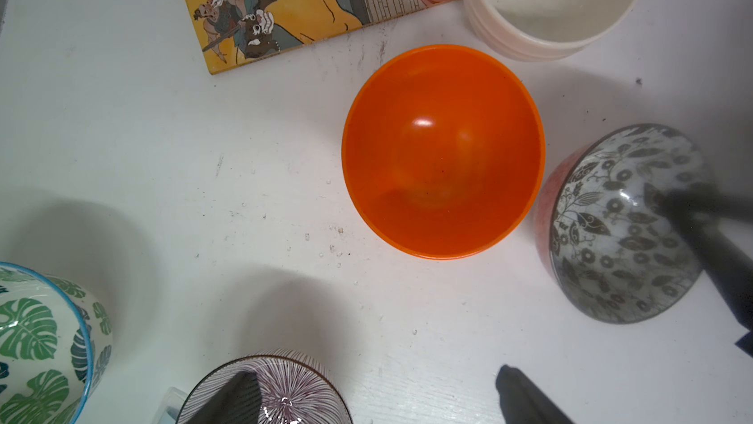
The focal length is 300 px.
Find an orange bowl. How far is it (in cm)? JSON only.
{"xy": [444, 131], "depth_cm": 21.7}
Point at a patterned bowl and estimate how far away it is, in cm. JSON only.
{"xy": [623, 266], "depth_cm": 22.2}
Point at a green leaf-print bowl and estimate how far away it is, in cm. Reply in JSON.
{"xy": [28, 363], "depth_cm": 22.5}
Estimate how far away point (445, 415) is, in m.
0.25
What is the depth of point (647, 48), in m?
0.25
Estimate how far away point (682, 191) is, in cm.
19.6
